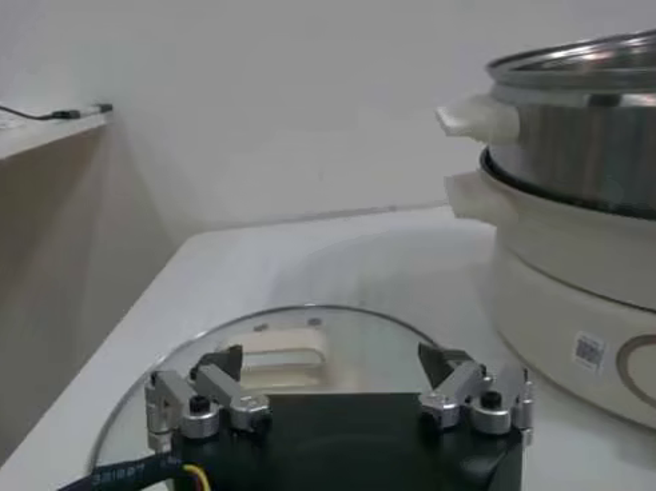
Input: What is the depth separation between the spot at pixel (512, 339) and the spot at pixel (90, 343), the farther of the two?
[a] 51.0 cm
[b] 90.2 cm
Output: a
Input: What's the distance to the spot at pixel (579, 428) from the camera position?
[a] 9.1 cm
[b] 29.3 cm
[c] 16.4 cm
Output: b
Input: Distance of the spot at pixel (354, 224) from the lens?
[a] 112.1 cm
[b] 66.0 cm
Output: b
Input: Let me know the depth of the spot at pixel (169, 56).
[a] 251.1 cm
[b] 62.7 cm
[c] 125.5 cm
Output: b
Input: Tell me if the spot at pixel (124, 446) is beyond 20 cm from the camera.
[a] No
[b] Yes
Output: b
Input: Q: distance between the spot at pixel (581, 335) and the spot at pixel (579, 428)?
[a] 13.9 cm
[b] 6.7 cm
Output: b
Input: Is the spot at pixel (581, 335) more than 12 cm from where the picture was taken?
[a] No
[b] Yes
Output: b
